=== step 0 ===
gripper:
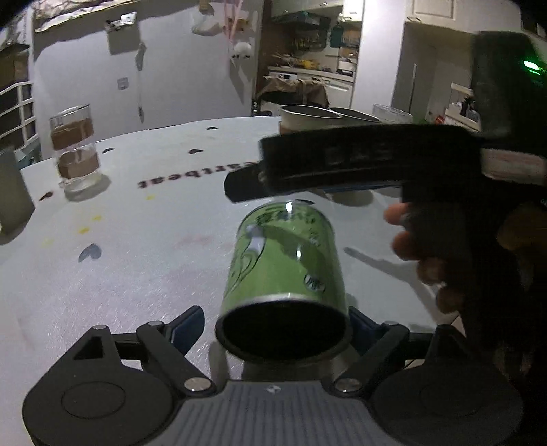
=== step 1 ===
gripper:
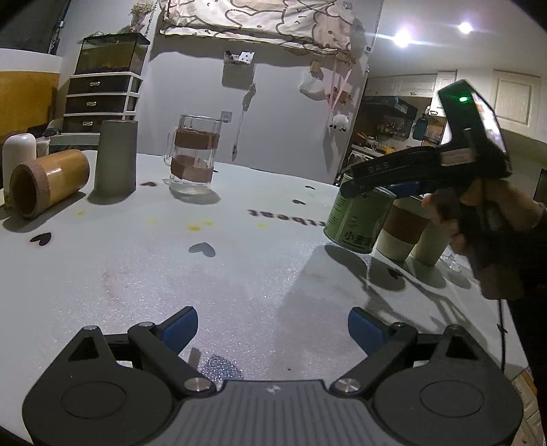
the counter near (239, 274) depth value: 24 centimeters
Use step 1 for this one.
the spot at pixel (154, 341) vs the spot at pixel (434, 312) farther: the spot at pixel (434, 312)
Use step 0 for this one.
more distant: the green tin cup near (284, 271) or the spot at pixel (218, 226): the spot at pixel (218, 226)
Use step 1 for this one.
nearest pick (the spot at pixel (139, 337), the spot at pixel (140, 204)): the spot at pixel (139, 337)
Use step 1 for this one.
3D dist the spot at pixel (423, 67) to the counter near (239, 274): 274 centimeters
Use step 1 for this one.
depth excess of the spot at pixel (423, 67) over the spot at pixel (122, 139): 137 centimeters
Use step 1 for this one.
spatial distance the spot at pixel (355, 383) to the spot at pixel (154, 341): 7 centimeters
